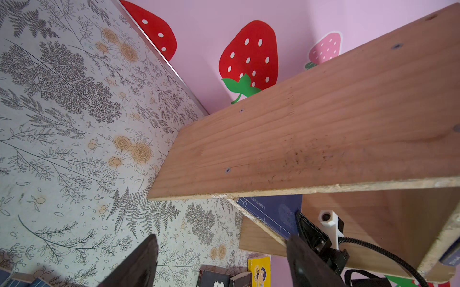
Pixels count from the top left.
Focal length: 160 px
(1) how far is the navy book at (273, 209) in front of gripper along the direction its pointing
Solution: ~0.142 meters
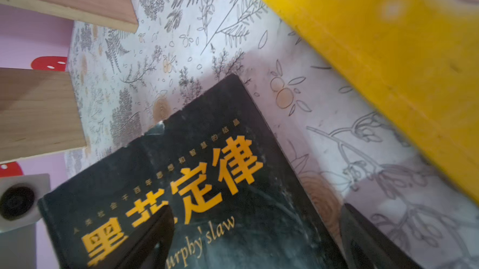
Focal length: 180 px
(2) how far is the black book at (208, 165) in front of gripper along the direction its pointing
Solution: ~0.024 meters
